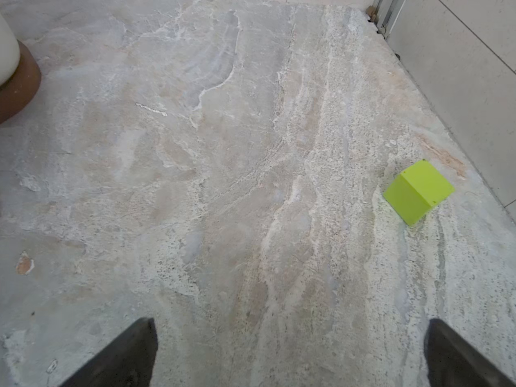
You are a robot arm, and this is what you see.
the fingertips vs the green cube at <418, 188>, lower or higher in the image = Lower.
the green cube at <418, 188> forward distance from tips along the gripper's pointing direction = 0.10 m.
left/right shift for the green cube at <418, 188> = Right: 0.10 m.
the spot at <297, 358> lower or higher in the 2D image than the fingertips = Lower.
